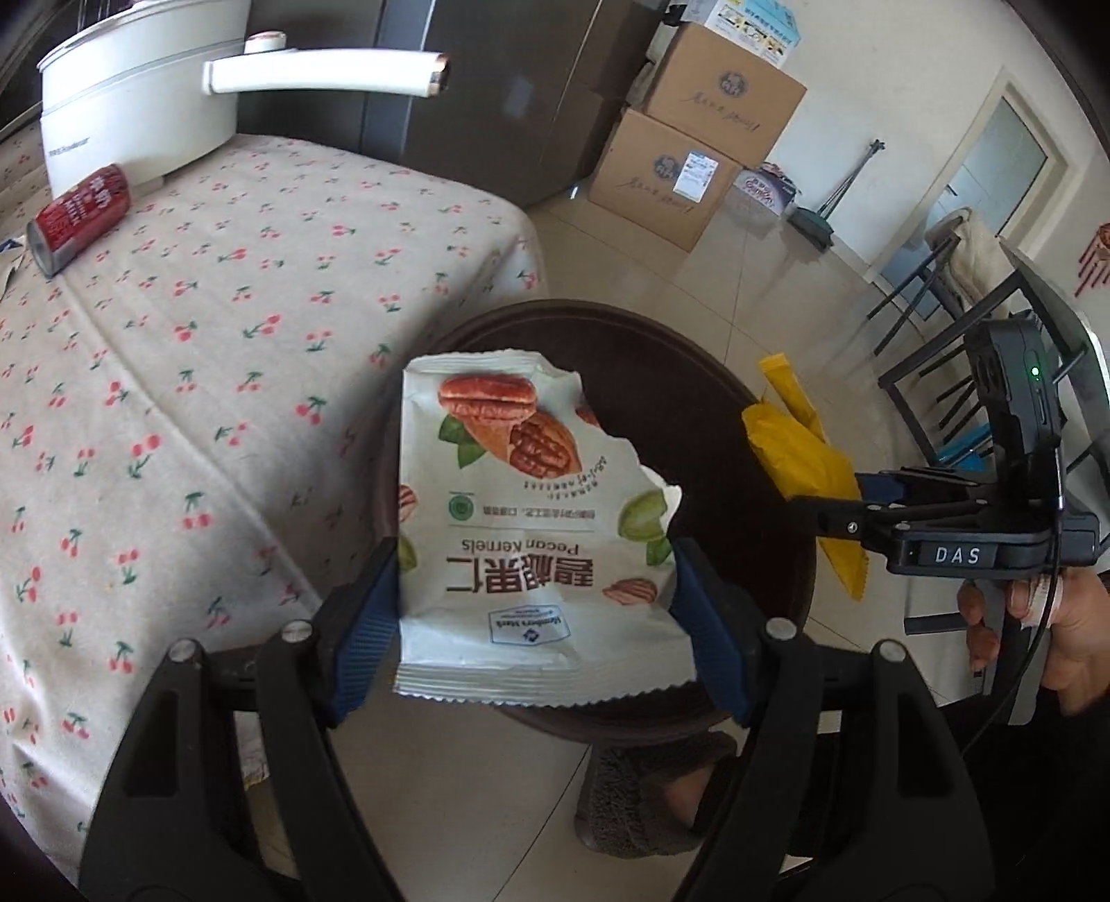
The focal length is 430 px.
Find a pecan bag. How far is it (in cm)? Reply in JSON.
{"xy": [528, 528], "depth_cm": 10.8}
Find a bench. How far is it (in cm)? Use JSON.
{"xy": [209, 347], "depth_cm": 13.9}
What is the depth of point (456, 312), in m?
0.22
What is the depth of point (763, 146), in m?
0.77
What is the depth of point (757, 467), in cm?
27.2
